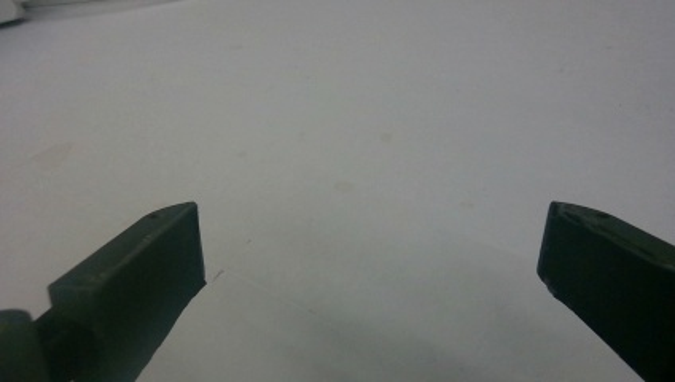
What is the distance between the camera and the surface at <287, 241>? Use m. 0.152 m
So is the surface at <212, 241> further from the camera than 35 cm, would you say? no
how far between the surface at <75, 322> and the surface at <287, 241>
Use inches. 4.0 in
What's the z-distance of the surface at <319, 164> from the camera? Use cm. 18.3 cm
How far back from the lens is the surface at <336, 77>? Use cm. 24.1 cm
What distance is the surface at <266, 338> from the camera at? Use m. 0.125 m
